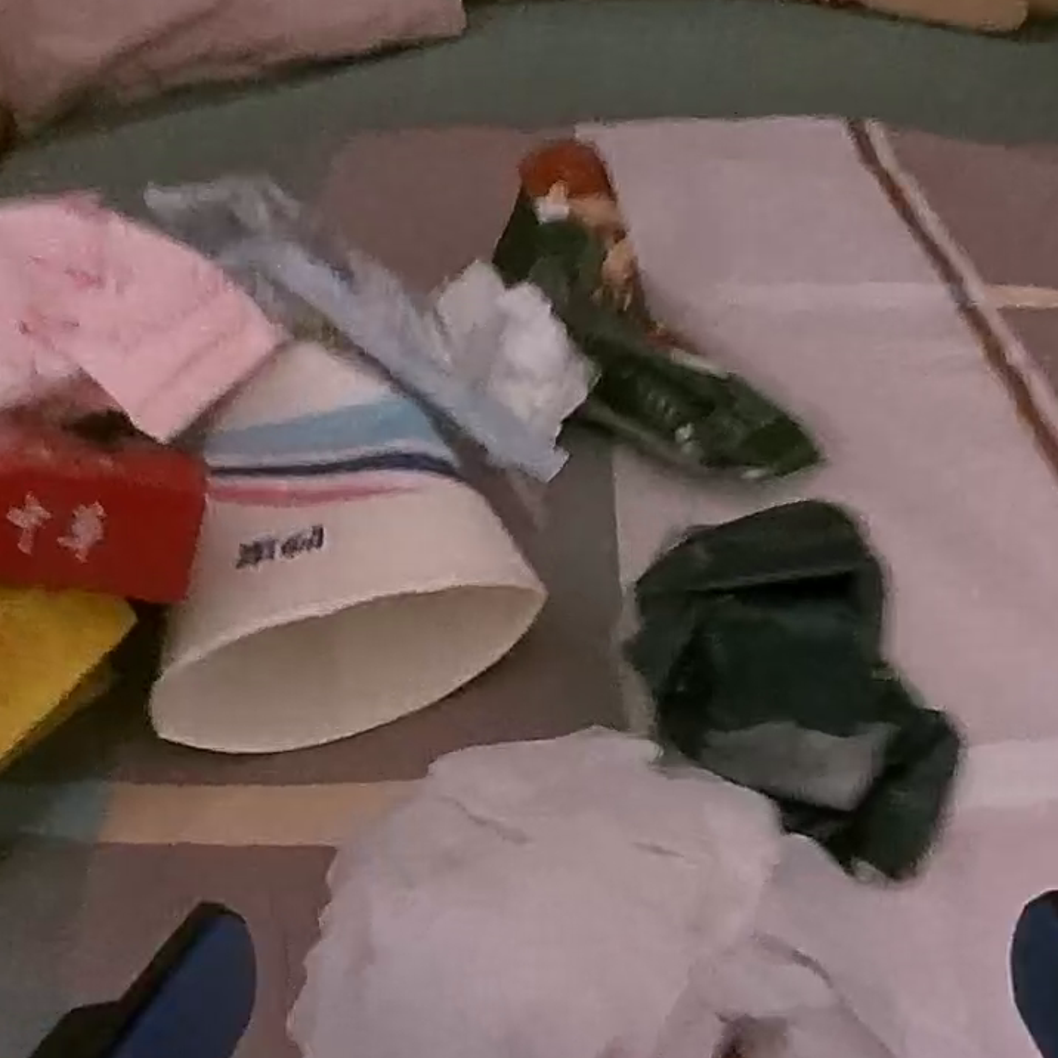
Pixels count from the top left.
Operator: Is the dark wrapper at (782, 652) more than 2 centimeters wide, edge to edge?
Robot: yes
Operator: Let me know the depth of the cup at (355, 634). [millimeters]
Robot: around 207 millimeters
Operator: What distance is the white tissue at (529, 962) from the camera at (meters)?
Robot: around 0.116 meters
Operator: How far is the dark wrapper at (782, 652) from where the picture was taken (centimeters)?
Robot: around 14.6 centimeters
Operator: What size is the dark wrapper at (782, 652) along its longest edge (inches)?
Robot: around 2.8 inches
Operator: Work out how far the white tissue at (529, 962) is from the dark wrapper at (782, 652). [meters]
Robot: around 0.063 meters
